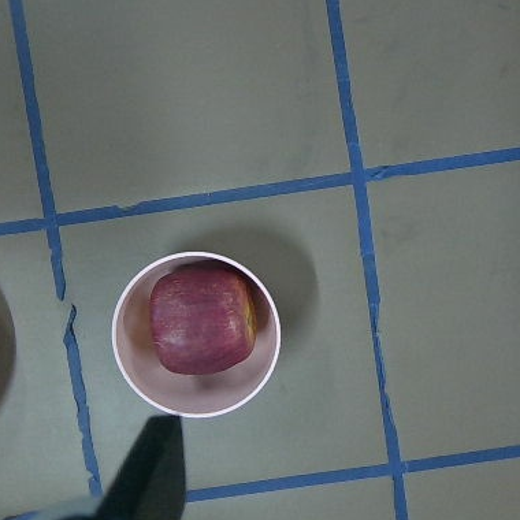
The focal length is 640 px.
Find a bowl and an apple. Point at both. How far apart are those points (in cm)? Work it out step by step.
Bowl: pixel (211, 394), depth ≈ 48.7 cm
Apple: pixel (203, 318), depth ≈ 45.8 cm
Offset in the image plane ≈ 6.4 cm
Depth offset = 48.7 − 45.8 = 2.9 cm
Total distance = √(offset in the image plane² + depth offset²) = √(6.4² + 2.9²) = 7.0 cm
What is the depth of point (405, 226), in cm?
50.6
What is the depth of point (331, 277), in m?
0.510
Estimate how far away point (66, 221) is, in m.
0.503
